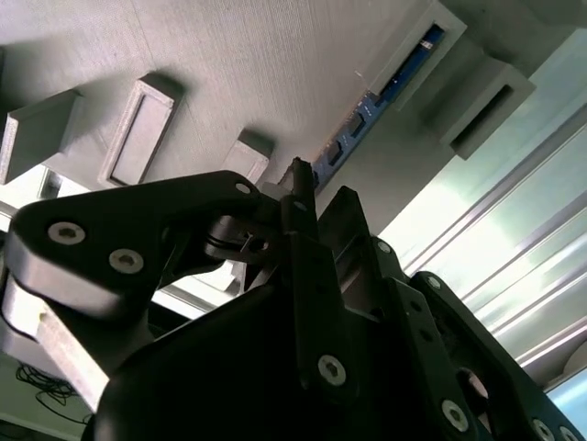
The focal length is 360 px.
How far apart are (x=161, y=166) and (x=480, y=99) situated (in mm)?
142

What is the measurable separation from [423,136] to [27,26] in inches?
6.83

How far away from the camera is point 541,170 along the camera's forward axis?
0.584 feet

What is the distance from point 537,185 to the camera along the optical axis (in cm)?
18.2

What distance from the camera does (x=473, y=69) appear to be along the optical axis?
144 millimetres

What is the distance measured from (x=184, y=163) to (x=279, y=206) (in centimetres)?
7.9

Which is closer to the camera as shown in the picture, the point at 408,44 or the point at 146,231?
the point at 146,231

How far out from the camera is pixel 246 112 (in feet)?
0.532

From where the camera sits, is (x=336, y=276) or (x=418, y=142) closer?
(x=336, y=276)

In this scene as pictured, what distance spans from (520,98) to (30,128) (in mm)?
186

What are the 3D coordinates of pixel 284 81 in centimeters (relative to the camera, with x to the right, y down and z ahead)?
(-0.3, -5.8, 15.4)

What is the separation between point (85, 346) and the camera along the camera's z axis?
62 mm

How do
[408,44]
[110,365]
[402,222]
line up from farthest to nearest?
[402,222] > [408,44] > [110,365]

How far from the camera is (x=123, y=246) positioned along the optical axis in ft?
0.239

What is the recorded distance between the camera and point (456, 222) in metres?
0.196

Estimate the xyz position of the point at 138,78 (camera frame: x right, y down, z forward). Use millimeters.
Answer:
(-66, -60, 156)

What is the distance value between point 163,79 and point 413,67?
0.102 metres

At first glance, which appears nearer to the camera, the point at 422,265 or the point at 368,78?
the point at 368,78

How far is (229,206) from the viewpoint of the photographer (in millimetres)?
102

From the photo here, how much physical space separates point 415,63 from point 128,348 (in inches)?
4.80

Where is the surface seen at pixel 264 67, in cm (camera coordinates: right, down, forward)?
(-1.2, -6.3, 15.2)

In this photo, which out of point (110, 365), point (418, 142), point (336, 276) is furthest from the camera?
point (418, 142)

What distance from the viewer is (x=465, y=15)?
0.454 feet
